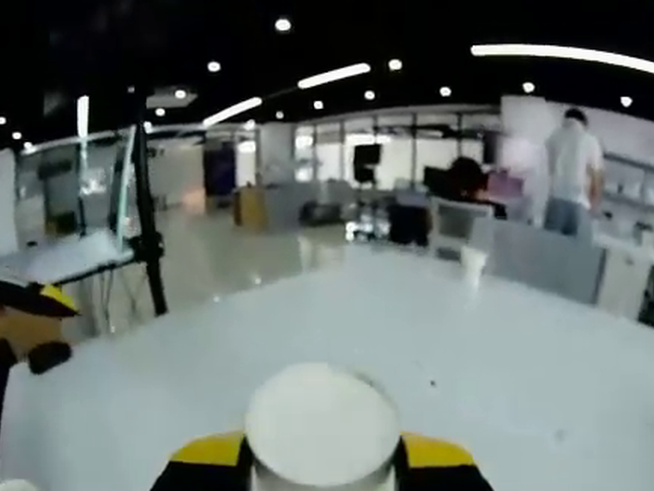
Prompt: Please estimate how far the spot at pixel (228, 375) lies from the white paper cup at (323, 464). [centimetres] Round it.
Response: I'd say 39 centimetres.

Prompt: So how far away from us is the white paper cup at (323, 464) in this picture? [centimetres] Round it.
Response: Looks like 8 centimetres.

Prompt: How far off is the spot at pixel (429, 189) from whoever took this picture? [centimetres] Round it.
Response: Roughly 479 centimetres from the viewpoint.

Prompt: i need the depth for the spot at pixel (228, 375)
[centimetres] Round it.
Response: Somewhere near 42 centimetres.

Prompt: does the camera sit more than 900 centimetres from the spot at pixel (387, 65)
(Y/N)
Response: N

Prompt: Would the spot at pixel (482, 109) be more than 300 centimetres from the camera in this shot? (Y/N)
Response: Y

